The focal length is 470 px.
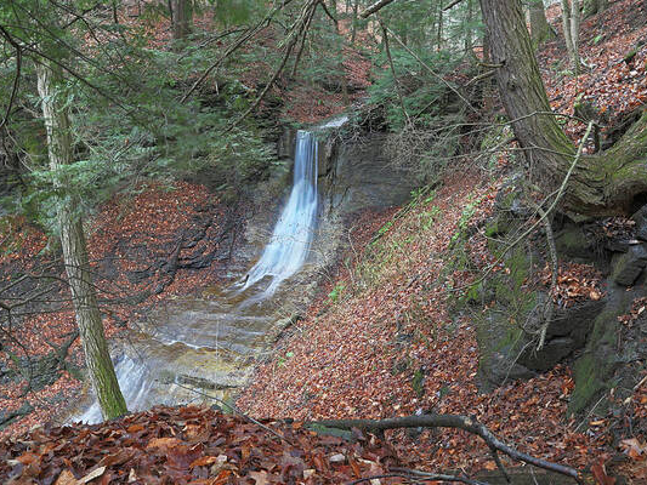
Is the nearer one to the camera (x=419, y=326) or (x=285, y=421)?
(x=285, y=421)

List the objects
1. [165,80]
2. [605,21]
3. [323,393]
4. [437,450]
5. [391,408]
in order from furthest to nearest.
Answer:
[605,21]
[323,393]
[391,408]
[437,450]
[165,80]

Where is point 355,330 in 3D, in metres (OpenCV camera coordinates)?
(0.59, 1.64, 8.74)

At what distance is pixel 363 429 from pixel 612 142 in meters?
4.13

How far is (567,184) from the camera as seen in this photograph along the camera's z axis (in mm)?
4339

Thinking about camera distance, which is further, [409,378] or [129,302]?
[409,378]

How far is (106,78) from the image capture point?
388 cm

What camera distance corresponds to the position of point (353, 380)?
720 cm

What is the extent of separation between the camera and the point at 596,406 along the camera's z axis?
12.8 ft

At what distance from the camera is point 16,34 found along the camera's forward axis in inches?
130

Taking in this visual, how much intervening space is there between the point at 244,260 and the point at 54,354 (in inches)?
224

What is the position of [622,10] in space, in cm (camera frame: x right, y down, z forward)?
(782, -608, 1221)

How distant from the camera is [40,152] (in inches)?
358

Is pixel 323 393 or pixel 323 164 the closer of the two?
pixel 323 393

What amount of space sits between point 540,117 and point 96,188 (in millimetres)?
5668

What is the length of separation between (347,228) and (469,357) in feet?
28.4

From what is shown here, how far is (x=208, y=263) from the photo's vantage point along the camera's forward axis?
48.7 ft

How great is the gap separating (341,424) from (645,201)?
333 centimetres

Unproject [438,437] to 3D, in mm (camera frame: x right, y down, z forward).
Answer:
(1256, 2122, 5098)

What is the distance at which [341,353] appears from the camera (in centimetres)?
826

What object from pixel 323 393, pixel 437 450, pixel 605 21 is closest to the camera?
pixel 437 450

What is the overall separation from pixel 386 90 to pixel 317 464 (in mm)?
11079

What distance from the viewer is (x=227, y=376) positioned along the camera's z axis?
10081mm
